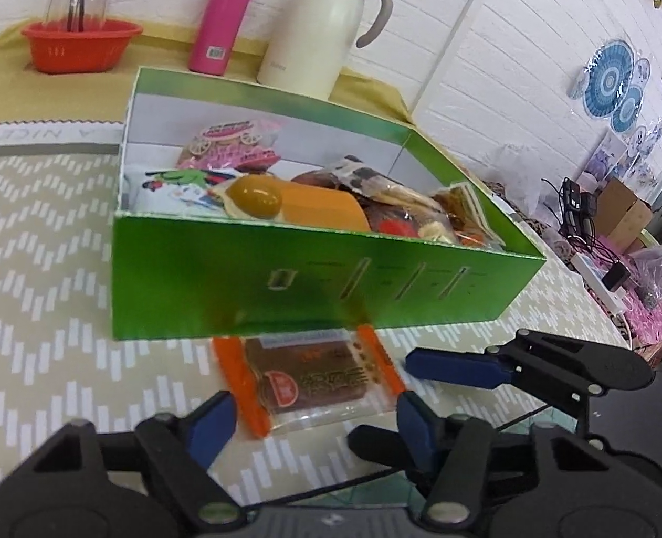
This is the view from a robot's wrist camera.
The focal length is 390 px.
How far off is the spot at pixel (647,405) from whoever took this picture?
13cm
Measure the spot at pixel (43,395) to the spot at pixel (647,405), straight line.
27cm
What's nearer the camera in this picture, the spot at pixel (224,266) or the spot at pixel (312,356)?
The spot at pixel (224,266)
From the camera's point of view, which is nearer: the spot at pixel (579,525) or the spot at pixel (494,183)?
The spot at pixel (579,525)
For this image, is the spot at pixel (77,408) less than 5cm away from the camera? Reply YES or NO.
NO
